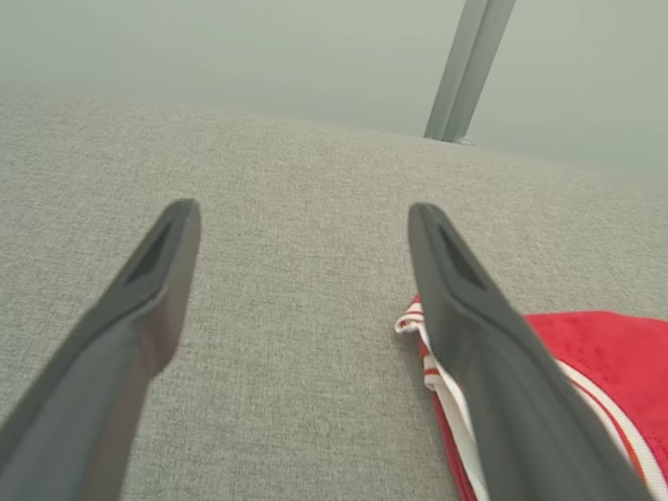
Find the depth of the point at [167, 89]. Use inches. 29.6 in
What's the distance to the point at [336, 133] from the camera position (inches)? 18.0 in
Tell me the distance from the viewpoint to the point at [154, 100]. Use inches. 17.9 in
